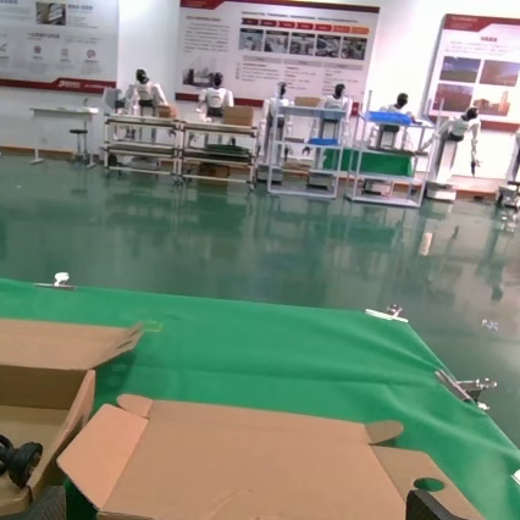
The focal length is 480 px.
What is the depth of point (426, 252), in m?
4.58
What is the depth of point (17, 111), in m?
6.37
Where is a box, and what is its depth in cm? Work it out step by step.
Position in the image: (252, 494)
Endpoints: (69, 476), (478, 517)
Size in the image = sqrt((478 - 69)**2 + (517 - 476)**2) = 411 px
Physical size ~ 32.8 cm
Distance = focal length * physical size / size in the image = 480 * 32.8 / 411 = 38.3 cm
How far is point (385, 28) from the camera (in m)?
6.04
